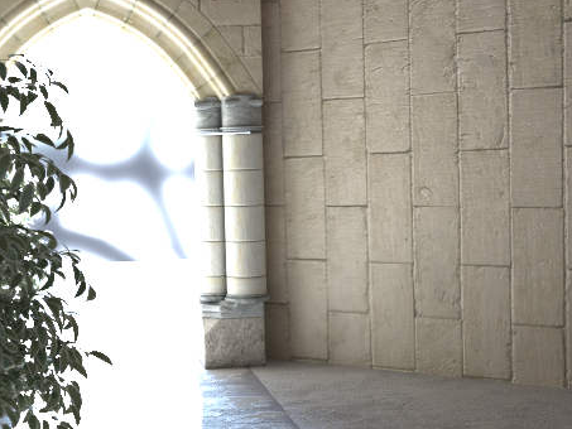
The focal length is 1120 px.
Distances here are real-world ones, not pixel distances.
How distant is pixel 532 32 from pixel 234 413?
106 inches

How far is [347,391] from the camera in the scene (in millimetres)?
6445

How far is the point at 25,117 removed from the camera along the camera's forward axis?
8.80m

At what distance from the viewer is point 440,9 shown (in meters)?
6.78

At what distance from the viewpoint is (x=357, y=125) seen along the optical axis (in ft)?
23.4

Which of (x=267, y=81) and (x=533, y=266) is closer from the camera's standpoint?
(x=533, y=266)

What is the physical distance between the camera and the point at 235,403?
20.3ft

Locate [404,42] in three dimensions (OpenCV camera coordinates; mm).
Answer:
(707, -1033, 6915)

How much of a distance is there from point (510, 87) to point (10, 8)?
3063 millimetres

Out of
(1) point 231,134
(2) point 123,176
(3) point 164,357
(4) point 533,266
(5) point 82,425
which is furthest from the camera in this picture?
(2) point 123,176

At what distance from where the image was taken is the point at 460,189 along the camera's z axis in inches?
266

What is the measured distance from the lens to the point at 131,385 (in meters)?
6.73

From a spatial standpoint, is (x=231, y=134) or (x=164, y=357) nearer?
(x=231, y=134)

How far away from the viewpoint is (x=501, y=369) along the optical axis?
6669mm

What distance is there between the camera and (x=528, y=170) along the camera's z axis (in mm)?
6522

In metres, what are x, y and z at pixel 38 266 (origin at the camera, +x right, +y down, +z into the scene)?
(-0.68, 0.14, 3.05)

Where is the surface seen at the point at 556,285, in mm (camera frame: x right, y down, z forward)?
(1515, 408, 6464)

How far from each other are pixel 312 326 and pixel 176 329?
1947 millimetres

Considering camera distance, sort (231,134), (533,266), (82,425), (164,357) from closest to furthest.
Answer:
(82,425), (533,266), (231,134), (164,357)

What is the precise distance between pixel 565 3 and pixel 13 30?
10.9 ft

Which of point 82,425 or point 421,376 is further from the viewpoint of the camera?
point 421,376

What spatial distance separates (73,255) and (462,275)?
13.9ft

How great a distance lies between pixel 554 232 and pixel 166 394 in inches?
94.2
